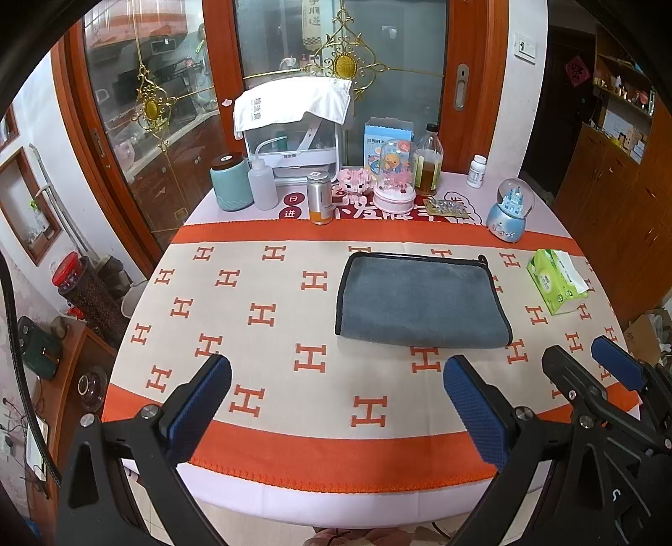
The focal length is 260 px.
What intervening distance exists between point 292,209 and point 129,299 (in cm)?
130.2

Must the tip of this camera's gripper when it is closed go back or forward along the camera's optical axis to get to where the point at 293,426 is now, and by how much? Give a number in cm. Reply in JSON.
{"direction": "forward", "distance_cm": 17.8}

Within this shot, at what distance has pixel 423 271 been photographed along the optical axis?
1.507 feet

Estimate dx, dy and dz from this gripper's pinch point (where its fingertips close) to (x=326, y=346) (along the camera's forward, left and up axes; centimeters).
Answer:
(25.5, 1.1, -5.9)

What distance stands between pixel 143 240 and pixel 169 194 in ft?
1.172

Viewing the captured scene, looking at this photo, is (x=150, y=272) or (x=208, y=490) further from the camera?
(x=150, y=272)

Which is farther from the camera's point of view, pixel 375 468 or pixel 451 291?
pixel 451 291

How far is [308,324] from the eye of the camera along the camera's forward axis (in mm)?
411

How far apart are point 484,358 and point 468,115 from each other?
725 mm

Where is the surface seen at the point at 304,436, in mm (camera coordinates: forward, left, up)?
(300, 40, -201)

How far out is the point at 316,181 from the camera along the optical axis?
49.7cm

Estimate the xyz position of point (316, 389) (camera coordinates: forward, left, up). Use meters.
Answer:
(0.343, 0.025, -0.147)

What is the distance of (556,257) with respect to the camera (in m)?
0.398

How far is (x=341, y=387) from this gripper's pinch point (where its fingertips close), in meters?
0.241

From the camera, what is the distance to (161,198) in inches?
36.82

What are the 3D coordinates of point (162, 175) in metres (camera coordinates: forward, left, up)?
(0.845, 0.727, 0.463)

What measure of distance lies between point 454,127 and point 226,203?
2.379 ft

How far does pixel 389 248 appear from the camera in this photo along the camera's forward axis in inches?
20.31

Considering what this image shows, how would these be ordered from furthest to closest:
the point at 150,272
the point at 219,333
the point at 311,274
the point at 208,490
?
the point at 150,272
the point at 311,274
the point at 219,333
the point at 208,490

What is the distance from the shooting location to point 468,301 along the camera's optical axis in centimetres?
41.0

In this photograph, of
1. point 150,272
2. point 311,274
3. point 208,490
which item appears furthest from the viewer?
point 150,272

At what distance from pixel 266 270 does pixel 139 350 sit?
0.304 metres

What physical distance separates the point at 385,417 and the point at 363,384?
58 mm

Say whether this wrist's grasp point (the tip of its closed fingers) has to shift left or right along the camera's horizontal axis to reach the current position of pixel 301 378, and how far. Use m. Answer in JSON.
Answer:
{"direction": "left", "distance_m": 0.047}

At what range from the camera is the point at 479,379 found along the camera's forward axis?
0.086 m

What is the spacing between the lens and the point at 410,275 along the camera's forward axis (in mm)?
455
